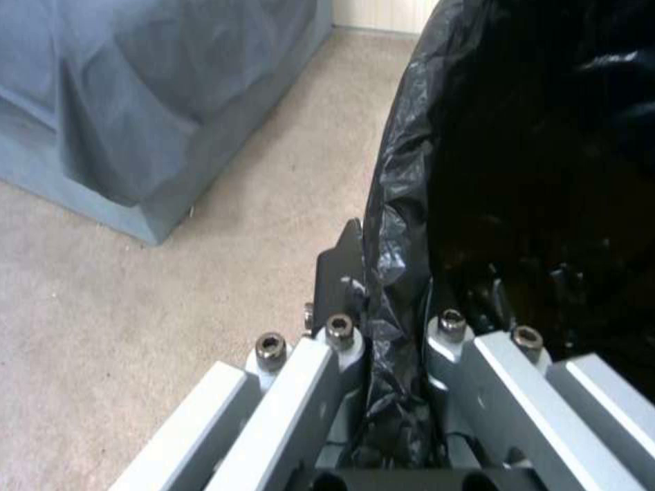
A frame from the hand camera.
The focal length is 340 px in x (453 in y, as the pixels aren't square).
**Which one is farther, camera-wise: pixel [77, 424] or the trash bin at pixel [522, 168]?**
Pixel [77, 424].

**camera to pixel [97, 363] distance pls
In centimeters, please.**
~50.0 centimeters.

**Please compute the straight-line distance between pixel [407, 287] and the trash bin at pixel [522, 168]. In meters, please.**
~0.116 meters.

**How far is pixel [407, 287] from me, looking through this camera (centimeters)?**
~10.3 centimeters.

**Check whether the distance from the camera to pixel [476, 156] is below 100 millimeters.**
No.

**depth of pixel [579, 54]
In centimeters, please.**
~15.4 centimeters.

